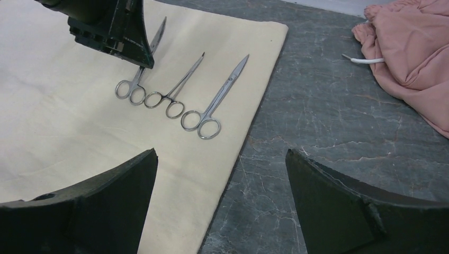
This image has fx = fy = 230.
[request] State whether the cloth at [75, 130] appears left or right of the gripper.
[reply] Pretty sure it's left.
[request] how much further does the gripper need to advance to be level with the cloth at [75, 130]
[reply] Approx. 10.7 centimeters.
